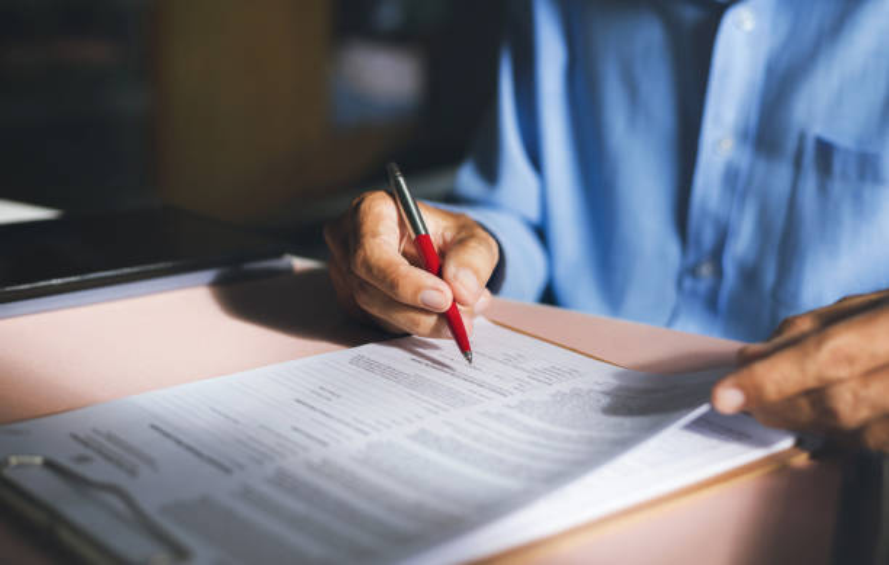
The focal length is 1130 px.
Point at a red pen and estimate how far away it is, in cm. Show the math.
Pixel: (427, 253)
Endpoints: (390, 163), (471, 362)
Span in pixels = √((471 - 390)² + (362 - 163)²) = 215 px
True span ≈ 12.5 cm
Depth = focal length · true span / span in pixels = 1130 · 12.5 / 215 = 65.7 cm
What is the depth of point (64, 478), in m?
0.47
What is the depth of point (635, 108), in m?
0.90
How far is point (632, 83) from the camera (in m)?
0.90
